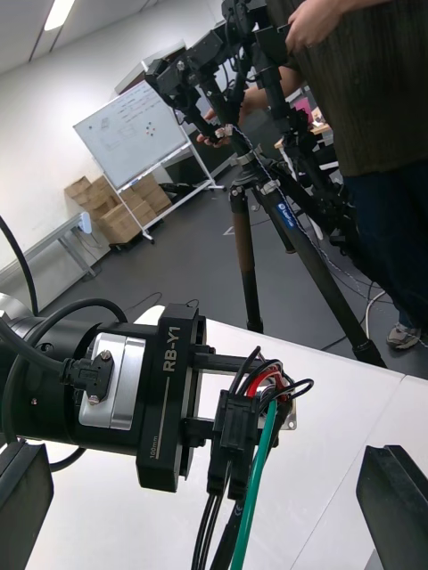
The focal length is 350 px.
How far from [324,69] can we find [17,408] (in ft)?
3.276

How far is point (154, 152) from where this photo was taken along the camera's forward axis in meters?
4.684

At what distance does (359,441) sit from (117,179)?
15.036ft

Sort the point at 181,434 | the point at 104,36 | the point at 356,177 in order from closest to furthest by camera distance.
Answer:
the point at 181,434 < the point at 356,177 < the point at 104,36

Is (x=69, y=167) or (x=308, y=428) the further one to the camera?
(x=69, y=167)

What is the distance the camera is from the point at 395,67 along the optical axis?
0.794 m

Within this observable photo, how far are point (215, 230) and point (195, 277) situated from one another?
904mm

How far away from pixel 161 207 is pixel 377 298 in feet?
12.579

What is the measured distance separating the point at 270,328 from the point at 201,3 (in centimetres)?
577.6

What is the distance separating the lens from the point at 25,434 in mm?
234

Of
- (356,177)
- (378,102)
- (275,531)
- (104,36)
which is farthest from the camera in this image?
(104,36)

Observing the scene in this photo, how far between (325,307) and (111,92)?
4461 millimetres

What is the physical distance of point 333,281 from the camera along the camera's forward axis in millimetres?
787

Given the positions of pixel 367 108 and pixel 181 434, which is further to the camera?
pixel 367 108

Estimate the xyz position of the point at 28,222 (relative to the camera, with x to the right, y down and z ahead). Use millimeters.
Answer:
(-2257, -801, 4366)

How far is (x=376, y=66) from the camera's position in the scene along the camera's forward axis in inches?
31.72

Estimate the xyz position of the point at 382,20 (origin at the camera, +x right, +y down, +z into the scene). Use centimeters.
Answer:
(37.8, -57.7, 75.4)

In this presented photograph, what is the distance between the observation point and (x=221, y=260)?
3150 mm

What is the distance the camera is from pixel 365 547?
0.402 meters

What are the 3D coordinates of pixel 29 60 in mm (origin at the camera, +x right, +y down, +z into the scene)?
(-2214, -2797, 4280)

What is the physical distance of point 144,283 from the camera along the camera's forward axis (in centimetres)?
370.4

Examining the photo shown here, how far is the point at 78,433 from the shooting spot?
227 mm
